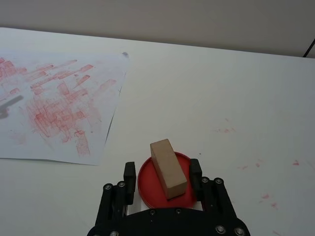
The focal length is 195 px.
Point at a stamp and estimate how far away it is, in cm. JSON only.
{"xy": [168, 165], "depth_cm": 16.7}
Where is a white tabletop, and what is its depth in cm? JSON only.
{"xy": [236, 98], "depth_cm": 27.0}
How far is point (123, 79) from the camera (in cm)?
29.2
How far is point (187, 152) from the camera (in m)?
0.225
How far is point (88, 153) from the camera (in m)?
0.222
